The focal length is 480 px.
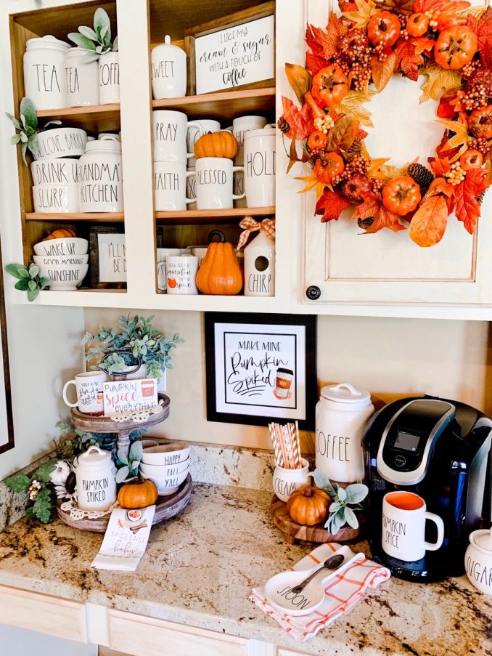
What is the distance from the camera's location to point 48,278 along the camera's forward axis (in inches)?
52.1

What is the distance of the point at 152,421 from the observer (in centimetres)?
134

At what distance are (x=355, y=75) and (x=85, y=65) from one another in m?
0.71

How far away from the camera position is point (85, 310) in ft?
5.39

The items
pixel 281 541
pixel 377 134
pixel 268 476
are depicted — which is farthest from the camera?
pixel 268 476

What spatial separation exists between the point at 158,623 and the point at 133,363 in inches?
26.4

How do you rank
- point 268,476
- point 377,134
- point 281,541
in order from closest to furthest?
1. point 377,134
2. point 281,541
3. point 268,476

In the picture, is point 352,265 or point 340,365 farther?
point 340,365

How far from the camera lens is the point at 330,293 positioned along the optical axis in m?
1.09

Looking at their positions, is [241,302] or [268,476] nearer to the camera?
[241,302]

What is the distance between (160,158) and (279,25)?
0.40 metres

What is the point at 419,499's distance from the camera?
1086mm

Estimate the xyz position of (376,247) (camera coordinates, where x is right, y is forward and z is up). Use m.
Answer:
(0.29, 1.05, 0.18)

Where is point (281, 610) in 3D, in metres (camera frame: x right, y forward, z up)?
(0.07, 0.98, -0.57)

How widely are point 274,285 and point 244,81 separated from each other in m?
0.49

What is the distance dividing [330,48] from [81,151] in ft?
2.33

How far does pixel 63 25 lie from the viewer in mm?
1308

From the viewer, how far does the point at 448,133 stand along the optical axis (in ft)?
3.17

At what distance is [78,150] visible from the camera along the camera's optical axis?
1308 millimetres

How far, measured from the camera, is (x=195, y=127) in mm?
1261

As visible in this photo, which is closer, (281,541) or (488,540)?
(488,540)

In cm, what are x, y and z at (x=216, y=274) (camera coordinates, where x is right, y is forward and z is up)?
(-7, 121, 14)

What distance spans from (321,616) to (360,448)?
42cm
